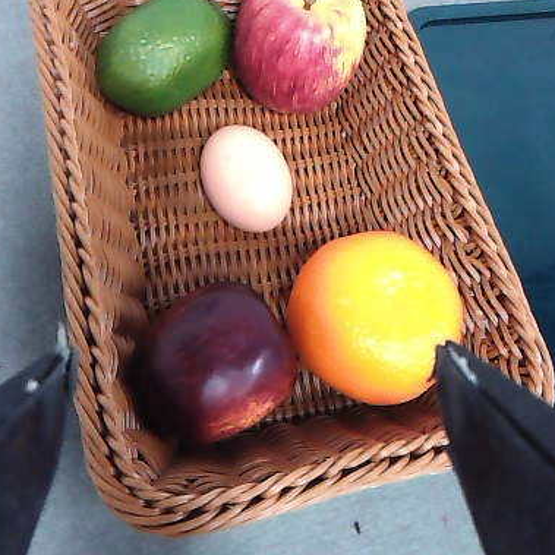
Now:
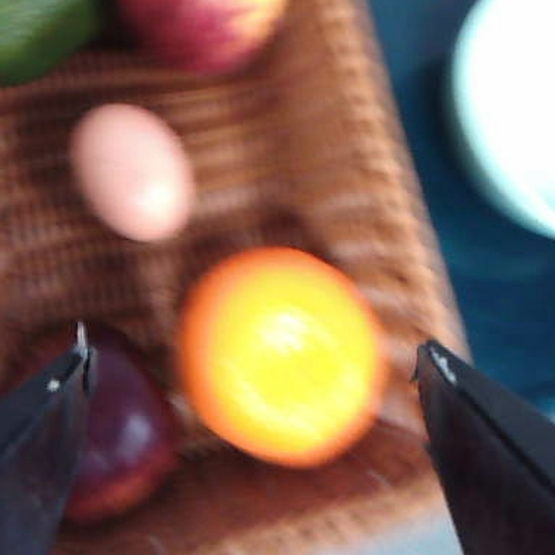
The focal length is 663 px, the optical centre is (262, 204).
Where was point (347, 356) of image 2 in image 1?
[438, 307]
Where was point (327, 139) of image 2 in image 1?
[403, 157]
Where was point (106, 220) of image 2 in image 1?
[225, 213]
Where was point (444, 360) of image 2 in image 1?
on the gripper
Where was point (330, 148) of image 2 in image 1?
[406, 163]
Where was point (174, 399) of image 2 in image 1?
hidden
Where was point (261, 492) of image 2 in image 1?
[366, 436]
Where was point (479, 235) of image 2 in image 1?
[535, 254]
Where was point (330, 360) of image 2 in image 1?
[424, 308]
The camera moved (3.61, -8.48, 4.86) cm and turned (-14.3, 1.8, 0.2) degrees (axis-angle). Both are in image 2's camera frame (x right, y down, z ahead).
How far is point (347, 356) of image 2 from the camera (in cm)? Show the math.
In image 1: (438, 307)
Lens distortion: small
Without the rotation = (438, 307) rotated by (14.3, -1.8, -0.2) degrees = (415, 140)
Shift in y = 140 - 356 = -216 px
Pixels from centre = 140 - 204 = -64 px
Depth = (focal length * move down - pixels from centre * move ahead) / shift = (663 * (-8.48) - (-64) * 4.86) / (-216) = (-5622.24 - (-311.04)) / (-216) = -5311.2 / (-216) = 24.6 cm
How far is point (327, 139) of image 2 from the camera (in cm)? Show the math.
In image 1: (403, 157)
Lens distortion: small
Without the rotation = (403, 157) rotated by (14.3, -1.8, -0.2) degrees = (387, -16)
Shift in y = -16 - 139 = -155 px
Pixels from centre = -16 - 204 = -220 px
Depth = (focal length * move down - pixels from centre * move ahead) / shift = (663 * (-8.48) - (-220) * 4.86) / (-155) = (-5622.24 - (-1069.2)) / (-155) = -4553.04 / (-155) = 29.4 cm
